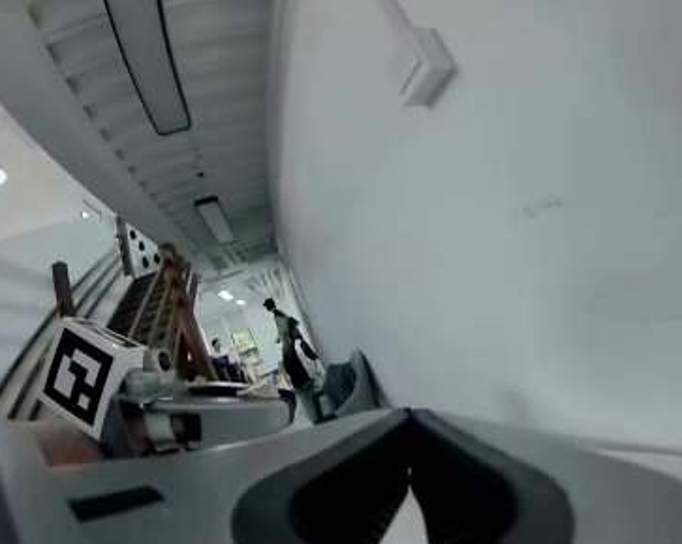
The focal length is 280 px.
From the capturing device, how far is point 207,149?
7.390ft

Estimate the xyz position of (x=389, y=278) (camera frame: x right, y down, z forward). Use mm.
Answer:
(133, 19, 774)

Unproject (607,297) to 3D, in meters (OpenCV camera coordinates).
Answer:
(0.276, 0.029, 0.212)

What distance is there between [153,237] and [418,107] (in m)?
3.199

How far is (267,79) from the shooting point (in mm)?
1649

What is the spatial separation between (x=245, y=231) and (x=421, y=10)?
397.9 cm

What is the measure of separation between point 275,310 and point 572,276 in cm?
488.3

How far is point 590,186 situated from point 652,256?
92mm

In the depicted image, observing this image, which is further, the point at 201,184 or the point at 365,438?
the point at 201,184

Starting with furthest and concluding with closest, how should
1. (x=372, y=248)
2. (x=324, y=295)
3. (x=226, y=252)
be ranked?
(x=226, y=252) → (x=324, y=295) → (x=372, y=248)

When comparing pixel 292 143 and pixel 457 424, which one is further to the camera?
pixel 292 143

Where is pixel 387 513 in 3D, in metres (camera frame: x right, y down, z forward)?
(0.012, 0.090, 0.086)

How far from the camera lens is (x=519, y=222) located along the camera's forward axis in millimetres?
304

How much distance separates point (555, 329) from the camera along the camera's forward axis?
0.293 meters

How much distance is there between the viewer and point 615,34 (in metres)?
0.122

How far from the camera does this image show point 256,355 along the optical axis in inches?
251.00

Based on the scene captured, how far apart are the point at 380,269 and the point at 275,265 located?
4518mm

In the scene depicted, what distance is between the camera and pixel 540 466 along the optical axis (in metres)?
0.055

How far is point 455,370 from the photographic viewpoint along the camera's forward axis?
0.585 m

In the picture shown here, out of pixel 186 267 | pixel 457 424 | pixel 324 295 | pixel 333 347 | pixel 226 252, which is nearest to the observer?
pixel 457 424

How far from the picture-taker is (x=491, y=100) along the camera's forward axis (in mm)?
281

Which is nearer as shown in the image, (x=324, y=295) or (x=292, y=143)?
(x=292, y=143)

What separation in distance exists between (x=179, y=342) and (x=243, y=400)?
299.5cm
